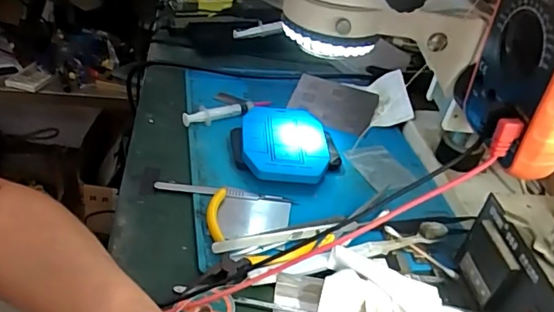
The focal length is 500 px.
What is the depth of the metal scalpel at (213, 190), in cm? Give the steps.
Opposite edges: (153, 187), (290, 200)
True size ~ 13.1 cm
Size in the image = sqrt((290 - 153)**2 + (200 - 187)**2) = 138 px
Depth = focal length * true size / size in the image = 500 * 13.1 / 138 = 47.5 cm
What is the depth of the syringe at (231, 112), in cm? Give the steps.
Opposite edges: (182, 120), (269, 104)
True size ~ 10.3 cm
Size in the image = sqrt((269 - 182)**2 + (120 - 104)**2) = 88 px
Depth = focal length * true size / size in the image = 500 * 10.3 / 88 = 58.5 cm
